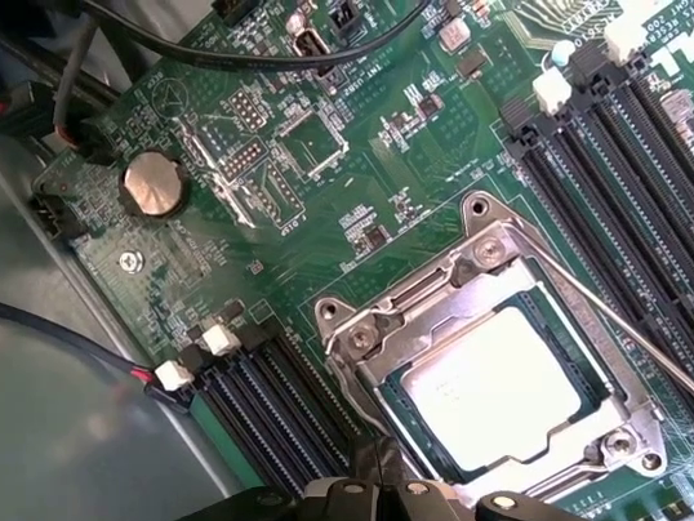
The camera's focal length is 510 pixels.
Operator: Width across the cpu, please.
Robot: 0.043m
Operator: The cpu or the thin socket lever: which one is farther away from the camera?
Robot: the cpu
